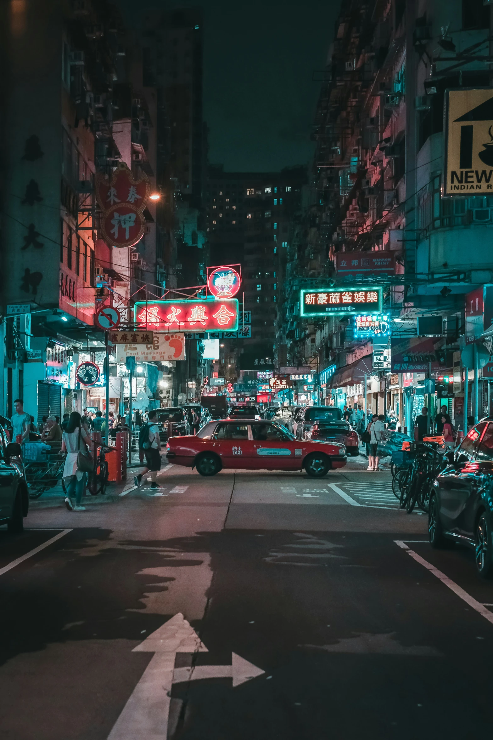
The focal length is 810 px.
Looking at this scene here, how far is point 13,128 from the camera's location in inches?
1192

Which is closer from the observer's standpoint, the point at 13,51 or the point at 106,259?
the point at 13,51

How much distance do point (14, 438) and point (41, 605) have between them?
42.5ft

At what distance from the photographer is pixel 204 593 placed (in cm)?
778

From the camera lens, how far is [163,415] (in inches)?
1553

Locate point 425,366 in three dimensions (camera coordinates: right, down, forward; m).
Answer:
(7.16, -0.16, 32.31)

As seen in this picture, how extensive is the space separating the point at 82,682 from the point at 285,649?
1.50 m

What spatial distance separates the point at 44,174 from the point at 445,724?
28338 millimetres

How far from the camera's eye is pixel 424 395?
38.0 m

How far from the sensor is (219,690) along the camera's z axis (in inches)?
192

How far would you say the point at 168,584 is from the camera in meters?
8.19

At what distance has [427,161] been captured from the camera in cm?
3148

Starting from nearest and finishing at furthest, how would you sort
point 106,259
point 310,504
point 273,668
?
1. point 273,668
2. point 310,504
3. point 106,259

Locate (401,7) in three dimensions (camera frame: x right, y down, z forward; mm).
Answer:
(7473, -17419, 38781)

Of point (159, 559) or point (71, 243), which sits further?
point (71, 243)

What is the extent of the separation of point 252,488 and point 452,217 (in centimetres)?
1410

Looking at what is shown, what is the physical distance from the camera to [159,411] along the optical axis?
127ft

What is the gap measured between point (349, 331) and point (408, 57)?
12.7 meters

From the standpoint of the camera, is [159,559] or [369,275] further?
[369,275]

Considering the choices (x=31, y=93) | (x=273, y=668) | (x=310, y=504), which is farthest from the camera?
(x=31, y=93)

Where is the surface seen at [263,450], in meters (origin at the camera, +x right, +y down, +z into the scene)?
(0.48, 2.23, 22.31)

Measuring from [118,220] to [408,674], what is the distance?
25909 millimetres

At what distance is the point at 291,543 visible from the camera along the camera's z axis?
1095cm
